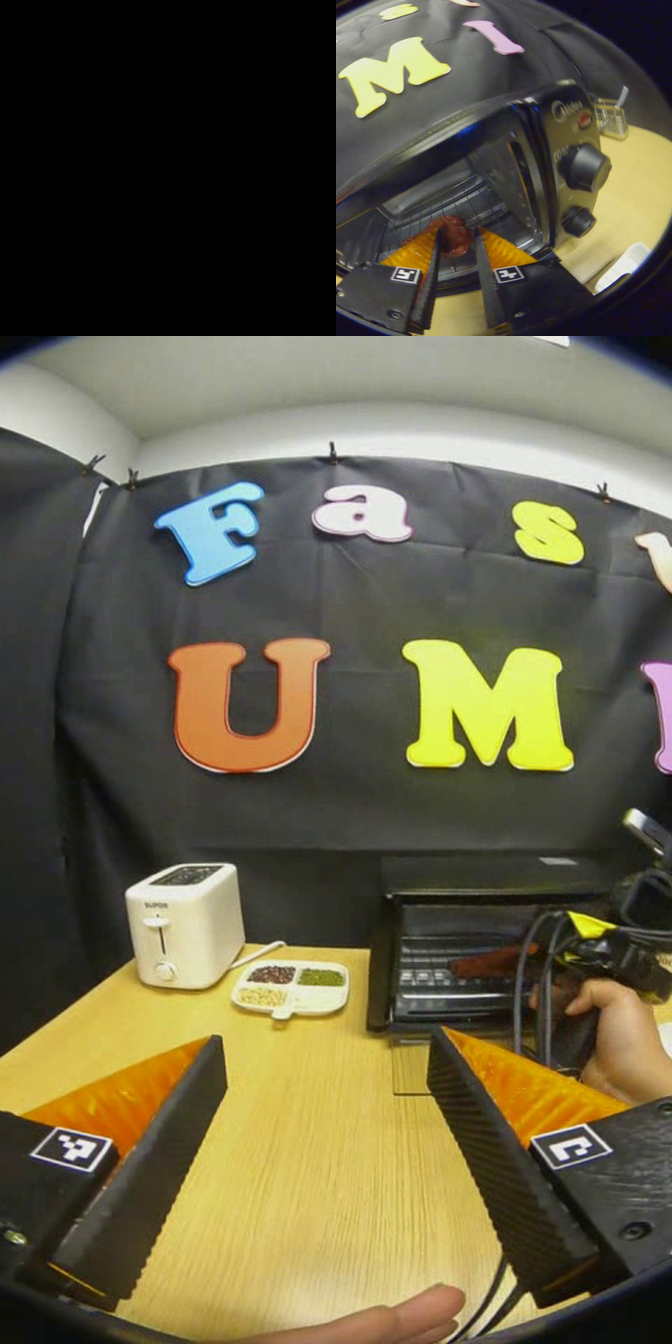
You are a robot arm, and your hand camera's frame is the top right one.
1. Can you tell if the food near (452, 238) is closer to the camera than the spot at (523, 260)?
no
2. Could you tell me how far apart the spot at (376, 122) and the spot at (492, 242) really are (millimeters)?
~476 millimeters
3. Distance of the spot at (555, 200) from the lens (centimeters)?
~10.7 centimeters
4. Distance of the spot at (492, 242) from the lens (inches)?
~4.3 inches
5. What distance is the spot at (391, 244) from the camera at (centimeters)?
~16.3 centimeters
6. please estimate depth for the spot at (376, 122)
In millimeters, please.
~311 millimeters
